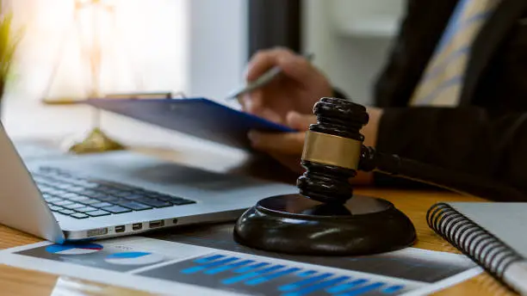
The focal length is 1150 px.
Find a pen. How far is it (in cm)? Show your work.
Pixel: (262, 80)
Edge pixels: (226, 98), (312, 53)
Span in the image = √((312 - 226)² + (98 - 53)²) = 97 px
Physical span ≈ 10.1 cm
Distance = focal length · physical span / span in the image = 1150 · 10.1 / 97 = 119.7 cm
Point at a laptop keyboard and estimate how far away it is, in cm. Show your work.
Pixel: (96, 194)
Edge pixels: (38, 186), (193, 203)
Span in the image = √((193 - 38)² + (203 - 186)²) = 156 px
Physical span ≈ 11.5 cm
Distance = focal length · physical span / span in the image = 1150 · 11.5 / 156 = 84.8 cm
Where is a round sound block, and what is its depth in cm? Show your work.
Pixel: (324, 227)
Edge pixels: (236, 225), (413, 227)
Span in the image = √((413 - 236)² + (227 - 225)²) = 177 px
Physical span ≈ 11.3 cm
Distance = focal length · physical span / span in the image = 1150 · 11.3 / 177 = 73.4 cm
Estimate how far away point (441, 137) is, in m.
0.984
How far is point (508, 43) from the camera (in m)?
1.203
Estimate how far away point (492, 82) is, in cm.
122.5
